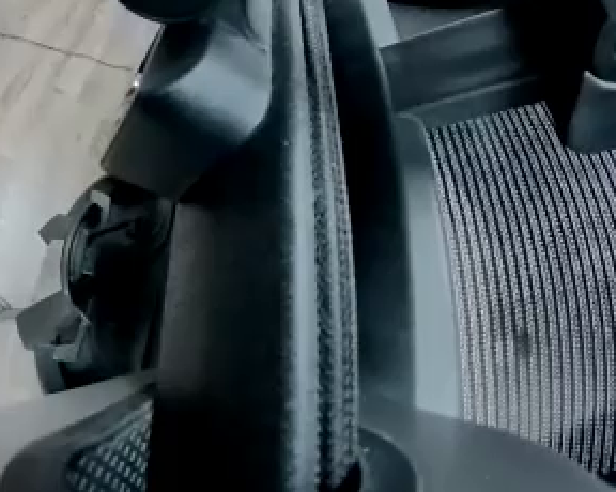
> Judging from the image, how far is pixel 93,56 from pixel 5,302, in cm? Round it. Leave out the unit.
97
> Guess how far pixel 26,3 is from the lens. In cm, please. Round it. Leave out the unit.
71
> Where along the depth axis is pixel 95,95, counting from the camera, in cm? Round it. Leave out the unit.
92
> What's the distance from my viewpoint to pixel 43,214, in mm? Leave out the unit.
753
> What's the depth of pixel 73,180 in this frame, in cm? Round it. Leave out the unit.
84
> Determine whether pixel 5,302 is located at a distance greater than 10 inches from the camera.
Yep.
